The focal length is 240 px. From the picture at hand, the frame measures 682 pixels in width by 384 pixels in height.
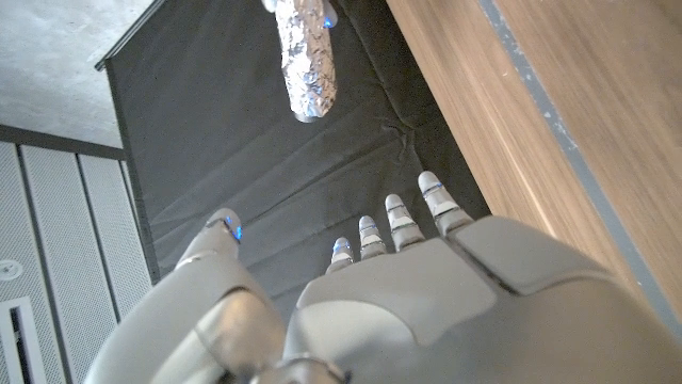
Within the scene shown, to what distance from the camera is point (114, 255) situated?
113.0cm

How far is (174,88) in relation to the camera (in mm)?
696

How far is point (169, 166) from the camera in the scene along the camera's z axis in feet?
2.230

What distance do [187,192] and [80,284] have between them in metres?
0.798

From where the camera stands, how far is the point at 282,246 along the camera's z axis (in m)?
0.562

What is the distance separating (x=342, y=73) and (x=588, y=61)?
18.05 inches

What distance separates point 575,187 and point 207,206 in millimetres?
698

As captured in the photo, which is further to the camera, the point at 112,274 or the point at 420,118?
the point at 112,274

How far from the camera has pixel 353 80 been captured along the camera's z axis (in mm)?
549

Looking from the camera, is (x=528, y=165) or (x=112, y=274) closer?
(x=528, y=165)

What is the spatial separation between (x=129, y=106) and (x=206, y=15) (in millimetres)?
363

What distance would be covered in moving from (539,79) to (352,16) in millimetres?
477

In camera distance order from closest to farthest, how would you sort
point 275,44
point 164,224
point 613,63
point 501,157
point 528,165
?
point 613,63 → point 528,165 → point 501,157 → point 275,44 → point 164,224

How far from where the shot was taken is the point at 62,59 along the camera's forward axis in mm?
864

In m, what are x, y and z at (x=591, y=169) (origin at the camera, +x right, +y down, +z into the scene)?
(0.216, -0.023, 0.200)

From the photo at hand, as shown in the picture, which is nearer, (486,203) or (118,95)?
(486,203)

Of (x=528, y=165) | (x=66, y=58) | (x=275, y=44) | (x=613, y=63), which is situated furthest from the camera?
(x=66, y=58)

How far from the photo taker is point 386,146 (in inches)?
20.75

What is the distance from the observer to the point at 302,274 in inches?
21.43

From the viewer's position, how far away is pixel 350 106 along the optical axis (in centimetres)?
54.7

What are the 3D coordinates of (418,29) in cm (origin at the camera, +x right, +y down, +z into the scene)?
(14.9, -28.0, 42.8)

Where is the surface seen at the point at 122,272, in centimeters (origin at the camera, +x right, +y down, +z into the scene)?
(-101.3, 32.2, 112.3)

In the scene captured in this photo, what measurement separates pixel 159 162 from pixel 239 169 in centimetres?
28.2
